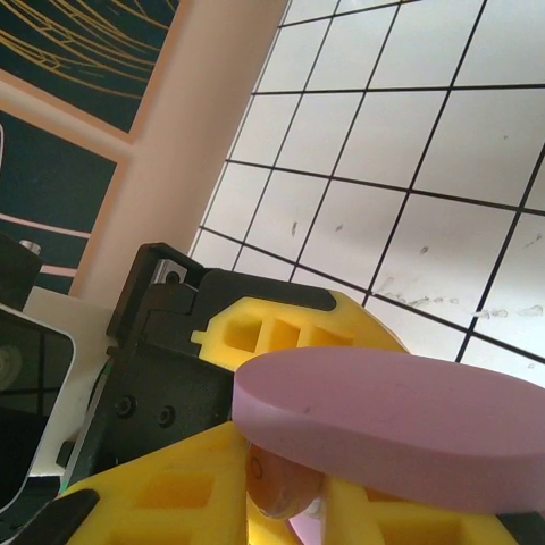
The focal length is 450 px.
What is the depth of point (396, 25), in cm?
47.0
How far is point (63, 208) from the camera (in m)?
0.588
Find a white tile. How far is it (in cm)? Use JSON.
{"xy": [489, 136], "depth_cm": 36.8}
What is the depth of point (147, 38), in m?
0.599
